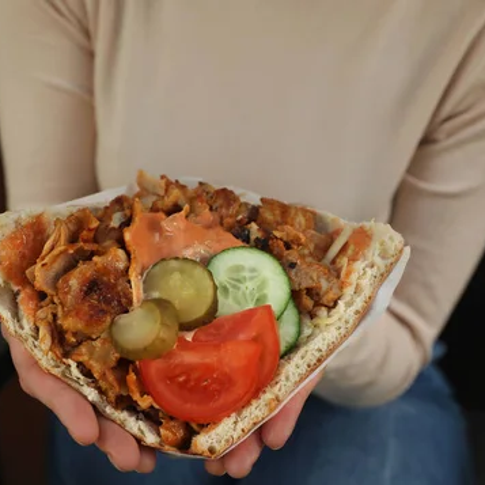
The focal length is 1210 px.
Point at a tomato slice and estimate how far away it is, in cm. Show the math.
Position in the image: (203, 378)
Endpoints: (147, 389), (258, 368)
Apparent size = sqrt((258 - 147)**2 + (389 - 368)**2) = 113 px
Actual size ~ 5.8 cm
Depth = focal length * actual size / apparent size = 1210 * 5.8 / 113 = 62.1 cm
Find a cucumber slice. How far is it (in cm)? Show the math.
Position in the image: (249, 280)
Endpoints: (208, 268), (290, 294)
Apparent size = sqrt((290 - 208)**2 + (294 - 268)**2) = 86 px
Actual size ~ 4.6 cm
Depth = focal length * actual size / apparent size = 1210 * 4.6 / 86 = 64.7 cm
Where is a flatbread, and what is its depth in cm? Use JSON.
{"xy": [287, 368], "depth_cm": 64.0}
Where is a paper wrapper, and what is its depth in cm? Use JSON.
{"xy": [250, 199], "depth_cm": 71.2}
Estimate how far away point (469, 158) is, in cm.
73.7
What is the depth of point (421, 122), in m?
0.726
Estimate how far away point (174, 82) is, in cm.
74.8
